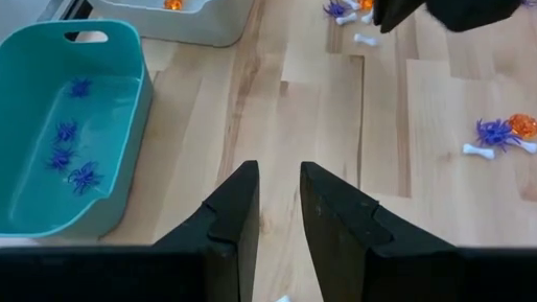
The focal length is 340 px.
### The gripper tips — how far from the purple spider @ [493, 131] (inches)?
Distance is 11.6 in.

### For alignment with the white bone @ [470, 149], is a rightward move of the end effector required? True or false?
True.

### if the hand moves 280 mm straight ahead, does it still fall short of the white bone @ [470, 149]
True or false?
False.

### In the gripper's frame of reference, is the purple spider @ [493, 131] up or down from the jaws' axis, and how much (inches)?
It's 2.5 in down in the gripper's frame.

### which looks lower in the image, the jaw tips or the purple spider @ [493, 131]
The jaw tips are lower in the image.

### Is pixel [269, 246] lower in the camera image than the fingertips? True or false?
True.

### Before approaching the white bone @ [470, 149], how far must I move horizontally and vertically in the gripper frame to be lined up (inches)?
Move 7.5 in right and 3.0 in down.

